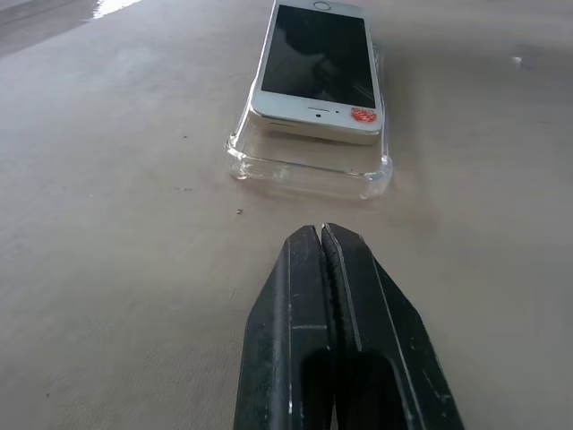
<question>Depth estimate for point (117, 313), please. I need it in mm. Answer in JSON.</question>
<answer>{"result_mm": 91}</answer>
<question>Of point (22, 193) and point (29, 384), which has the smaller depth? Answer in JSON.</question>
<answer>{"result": "point (29, 384)"}</answer>
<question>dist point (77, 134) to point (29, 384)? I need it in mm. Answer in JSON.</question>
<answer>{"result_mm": 94}</answer>
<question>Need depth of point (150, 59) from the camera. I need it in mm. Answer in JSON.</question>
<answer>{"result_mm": 177}</answer>
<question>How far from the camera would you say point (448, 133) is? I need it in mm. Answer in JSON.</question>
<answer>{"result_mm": 155}</answer>
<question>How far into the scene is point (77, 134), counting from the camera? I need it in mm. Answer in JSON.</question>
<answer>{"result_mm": 136}</answer>
